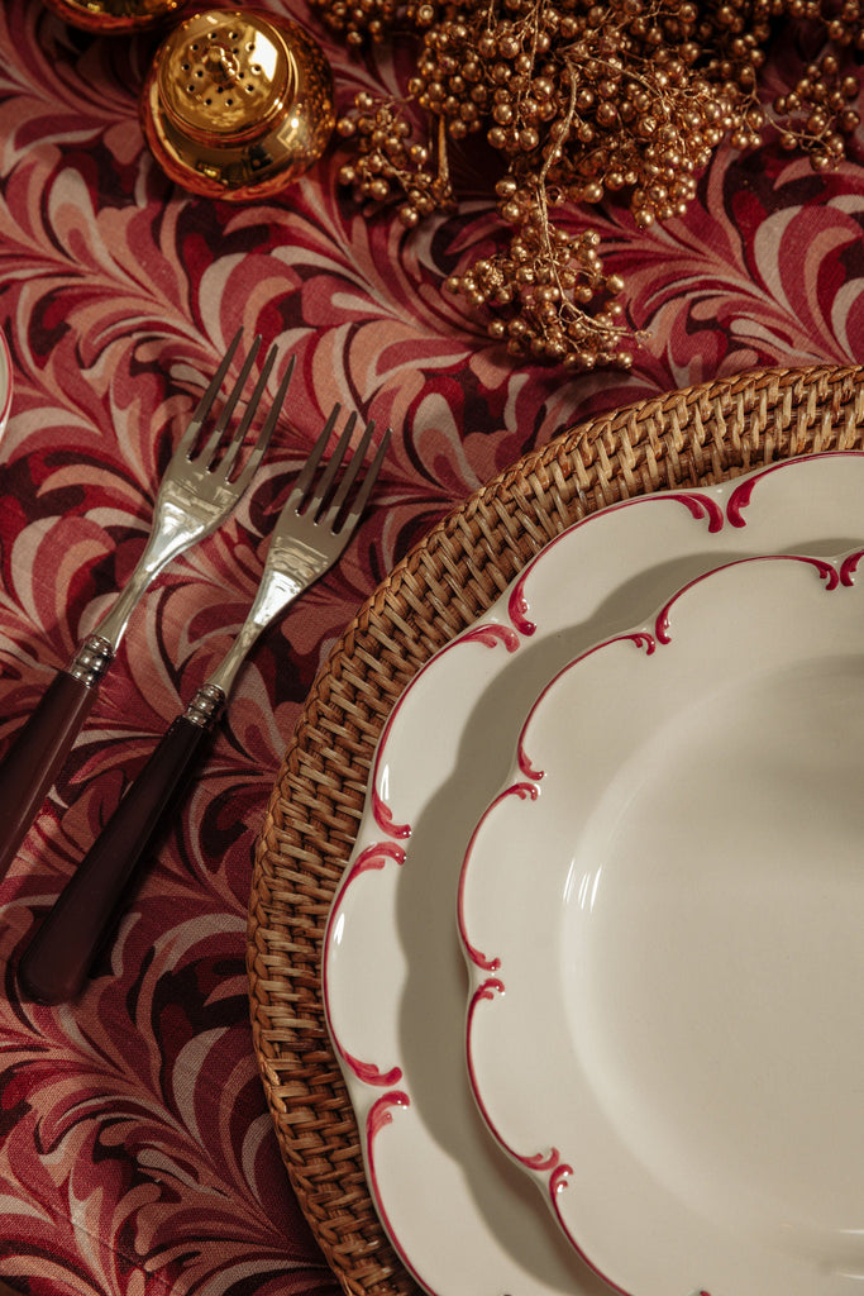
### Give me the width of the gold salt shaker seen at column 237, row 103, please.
Approx. 6.2 cm

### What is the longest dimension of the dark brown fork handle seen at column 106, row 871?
Approx. 9.6 cm

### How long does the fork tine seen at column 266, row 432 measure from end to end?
Approx. 4.7 cm

